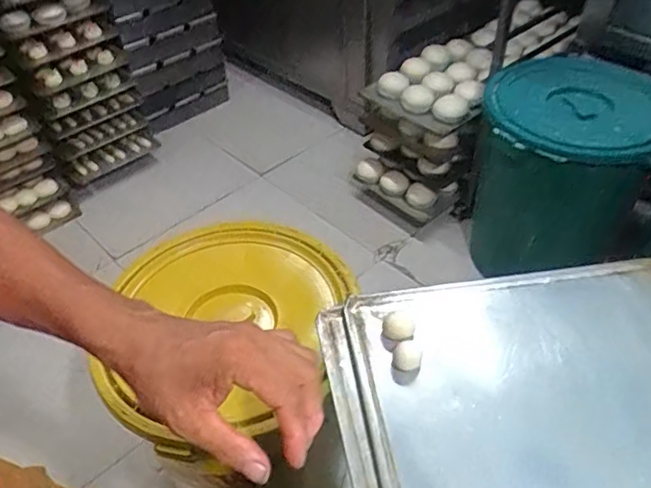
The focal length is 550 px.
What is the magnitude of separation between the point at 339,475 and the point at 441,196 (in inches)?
33.12

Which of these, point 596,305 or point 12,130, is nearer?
point 596,305

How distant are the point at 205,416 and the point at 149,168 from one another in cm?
170.5

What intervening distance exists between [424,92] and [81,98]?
101.7cm

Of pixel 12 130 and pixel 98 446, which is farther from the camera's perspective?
pixel 12 130

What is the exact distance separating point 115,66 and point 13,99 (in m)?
0.318

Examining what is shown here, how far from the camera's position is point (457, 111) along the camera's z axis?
1464 millimetres

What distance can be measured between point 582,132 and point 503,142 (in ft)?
0.582

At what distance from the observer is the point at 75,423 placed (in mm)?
1300

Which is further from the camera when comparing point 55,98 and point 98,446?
point 55,98

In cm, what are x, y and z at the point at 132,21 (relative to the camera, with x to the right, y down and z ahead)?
(-60.6, -70.1, 174.8)

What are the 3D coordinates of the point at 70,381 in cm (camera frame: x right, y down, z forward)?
(-61.3, 33.2, 133.5)

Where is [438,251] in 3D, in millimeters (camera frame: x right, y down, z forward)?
(332, 21, 1633)

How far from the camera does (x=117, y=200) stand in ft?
6.082

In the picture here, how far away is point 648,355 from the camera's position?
0.454 metres

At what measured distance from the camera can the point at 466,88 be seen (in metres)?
1.431

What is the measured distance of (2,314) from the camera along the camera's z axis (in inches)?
14.72

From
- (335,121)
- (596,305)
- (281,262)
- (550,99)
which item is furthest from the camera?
(335,121)

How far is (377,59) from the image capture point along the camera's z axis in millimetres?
1619

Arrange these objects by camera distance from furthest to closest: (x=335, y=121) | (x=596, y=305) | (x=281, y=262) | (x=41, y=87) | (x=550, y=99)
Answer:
1. (x=335, y=121)
2. (x=41, y=87)
3. (x=550, y=99)
4. (x=281, y=262)
5. (x=596, y=305)

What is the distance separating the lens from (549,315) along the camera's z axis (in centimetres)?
49.2

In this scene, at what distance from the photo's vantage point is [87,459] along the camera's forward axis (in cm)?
126.6

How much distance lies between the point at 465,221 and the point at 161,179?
103.6cm
